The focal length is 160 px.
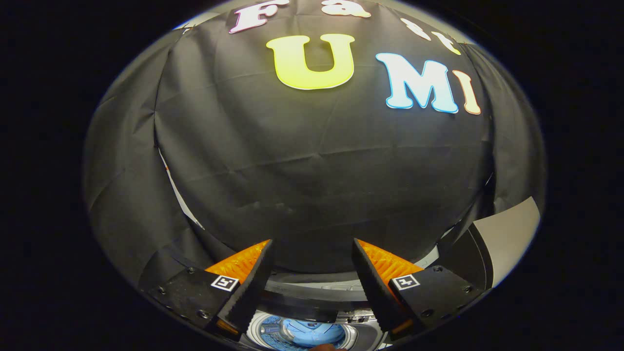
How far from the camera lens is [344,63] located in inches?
15.83

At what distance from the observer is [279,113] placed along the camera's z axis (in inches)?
18.65

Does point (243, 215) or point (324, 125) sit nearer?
point (324, 125)

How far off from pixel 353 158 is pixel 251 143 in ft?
1.20

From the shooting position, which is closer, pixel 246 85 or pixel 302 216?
pixel 246 85

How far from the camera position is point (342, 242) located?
2.250ft

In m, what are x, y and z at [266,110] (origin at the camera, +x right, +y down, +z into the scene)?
(-0.167, -0.255, 0.460)

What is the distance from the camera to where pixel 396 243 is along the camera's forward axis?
0.71m

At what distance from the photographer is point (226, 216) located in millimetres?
555

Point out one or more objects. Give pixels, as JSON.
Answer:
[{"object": "clothes", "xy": [312, 333]}, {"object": "washing machine", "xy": [312, 302]}, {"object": "pale grey curved panel", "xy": [507, 234]}]

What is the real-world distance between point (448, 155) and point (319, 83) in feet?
2.09

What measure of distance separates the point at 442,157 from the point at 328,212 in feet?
1.90

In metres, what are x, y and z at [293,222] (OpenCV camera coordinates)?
(-0.096, 0.209, 0.620)

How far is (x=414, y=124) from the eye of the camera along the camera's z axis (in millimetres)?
484

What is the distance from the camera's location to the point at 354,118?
0.50 metres

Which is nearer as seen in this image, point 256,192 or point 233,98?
point 233,98

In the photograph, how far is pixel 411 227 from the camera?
66.7 cm
